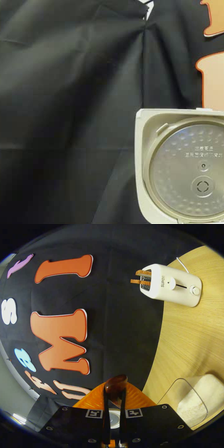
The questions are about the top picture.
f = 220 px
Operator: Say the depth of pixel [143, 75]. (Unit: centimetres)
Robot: 88.2 cm
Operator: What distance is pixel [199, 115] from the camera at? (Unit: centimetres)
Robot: 32.3 cm
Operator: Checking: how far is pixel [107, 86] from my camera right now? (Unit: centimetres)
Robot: 80.5 cm
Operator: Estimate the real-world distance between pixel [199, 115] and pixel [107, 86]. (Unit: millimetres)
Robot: 521 mm
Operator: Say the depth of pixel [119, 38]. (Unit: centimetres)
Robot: 90.8 cm
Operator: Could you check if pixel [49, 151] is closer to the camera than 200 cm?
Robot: yes
